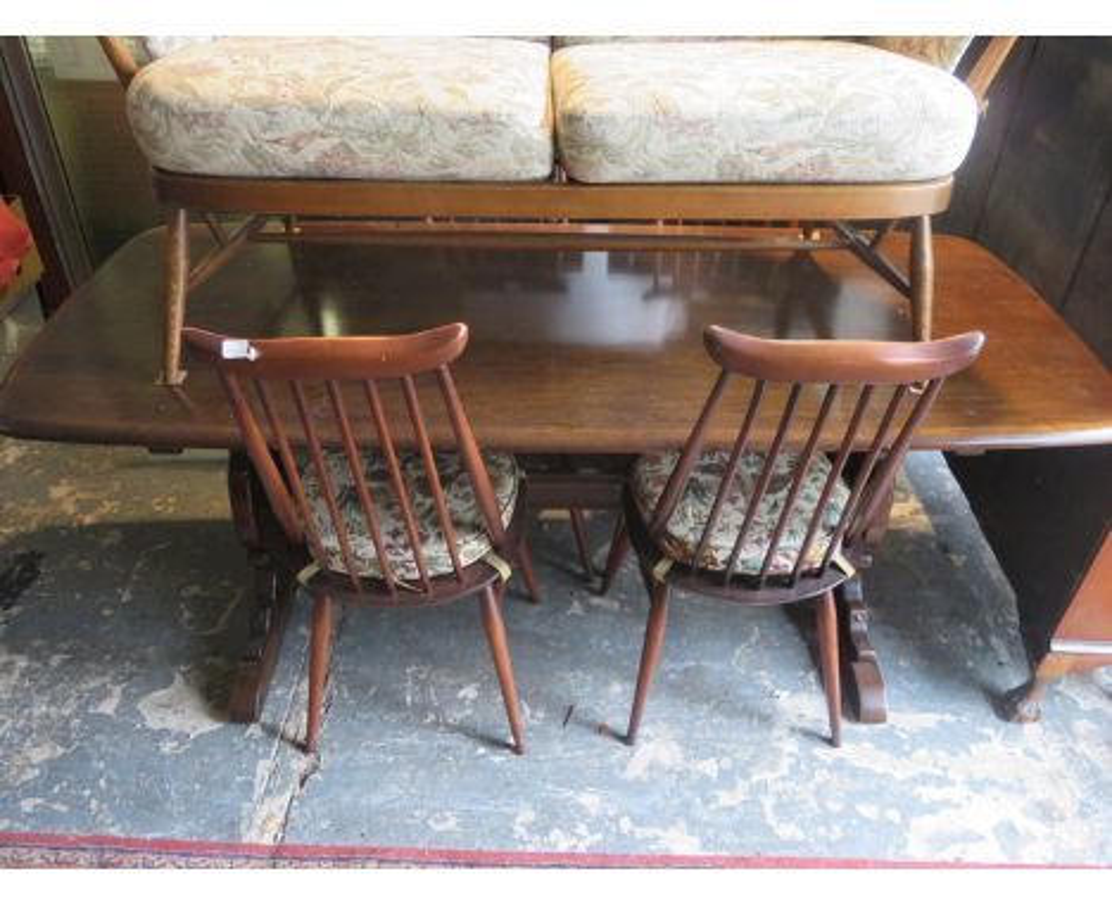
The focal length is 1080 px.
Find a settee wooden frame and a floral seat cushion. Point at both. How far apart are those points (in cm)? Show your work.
Settee wooden frame: at (550, 217), depth ≈ 175.8 cm
Floral seat cushion: at (348, 110), depth ≈ 166.3 cm
Offset in the image plane ≈ 34.1 cm
Depth offset = 175.8 − 166.3 = 9.5 cm
Total distance = √(offset in the image plane² + depth offset²) = √(34.1² + 9.5²) = 35.4 cm
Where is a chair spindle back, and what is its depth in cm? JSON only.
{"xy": [835, 378], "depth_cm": 150.0}
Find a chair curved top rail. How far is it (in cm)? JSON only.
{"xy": [336, 354], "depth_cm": 147.0}
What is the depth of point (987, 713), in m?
2.218
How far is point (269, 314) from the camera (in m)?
2.023
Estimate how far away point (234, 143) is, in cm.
169.4
